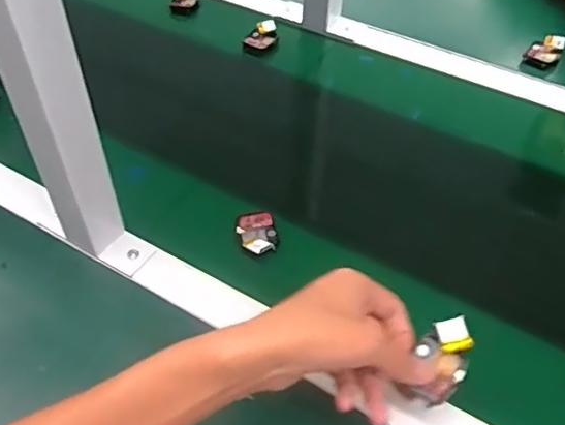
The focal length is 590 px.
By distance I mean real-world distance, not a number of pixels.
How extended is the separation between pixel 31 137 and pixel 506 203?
3.119 feet

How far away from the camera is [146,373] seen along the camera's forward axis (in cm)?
34.4

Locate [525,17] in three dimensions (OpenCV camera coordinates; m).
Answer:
(0.375, -0.302, 0.948)

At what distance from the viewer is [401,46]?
0.773 m

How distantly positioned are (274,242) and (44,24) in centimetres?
26.9

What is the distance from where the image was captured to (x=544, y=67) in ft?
2.413

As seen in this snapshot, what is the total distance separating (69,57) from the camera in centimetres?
41.6

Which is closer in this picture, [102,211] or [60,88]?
[60,88]

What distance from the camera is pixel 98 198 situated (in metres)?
0.508

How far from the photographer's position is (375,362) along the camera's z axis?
1.269 ft

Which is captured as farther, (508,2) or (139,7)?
(508,2)

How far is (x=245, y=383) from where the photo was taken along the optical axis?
0.360 m

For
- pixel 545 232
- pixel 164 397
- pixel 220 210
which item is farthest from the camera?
pixel 545 232

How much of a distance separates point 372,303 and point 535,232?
86.0cm

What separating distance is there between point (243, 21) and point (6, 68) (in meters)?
0.487

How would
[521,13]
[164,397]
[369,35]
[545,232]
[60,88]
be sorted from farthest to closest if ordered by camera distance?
1. [545,232]
2. [521,13]
3. [369,35]
4. [60,88]
5. [164,397]

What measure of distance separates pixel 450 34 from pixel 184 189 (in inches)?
24.12

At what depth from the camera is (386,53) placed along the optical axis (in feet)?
2.538

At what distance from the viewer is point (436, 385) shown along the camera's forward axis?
407 mm

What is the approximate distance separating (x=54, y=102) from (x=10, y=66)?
41 mm

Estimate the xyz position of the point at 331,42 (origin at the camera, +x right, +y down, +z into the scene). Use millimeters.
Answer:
(63, -222, 791)

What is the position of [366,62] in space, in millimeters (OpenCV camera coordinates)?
(102, -184, 744)

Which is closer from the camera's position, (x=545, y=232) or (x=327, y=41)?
(x=327, y=41)
